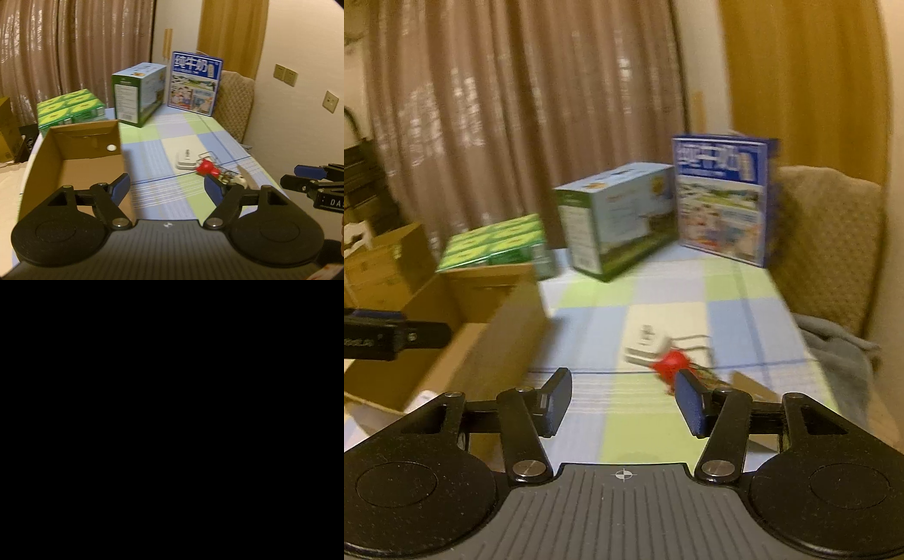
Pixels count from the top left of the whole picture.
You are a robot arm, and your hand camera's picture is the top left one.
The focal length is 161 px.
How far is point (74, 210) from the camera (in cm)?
6.1
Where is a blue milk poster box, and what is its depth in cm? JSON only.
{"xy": [194, 85], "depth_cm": 70.2}
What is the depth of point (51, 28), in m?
0.87
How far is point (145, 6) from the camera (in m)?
1.10
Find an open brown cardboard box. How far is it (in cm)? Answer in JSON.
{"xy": [75, 150], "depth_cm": 43.3}
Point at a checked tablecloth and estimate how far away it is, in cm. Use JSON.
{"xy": [172, 138], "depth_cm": 59.7}
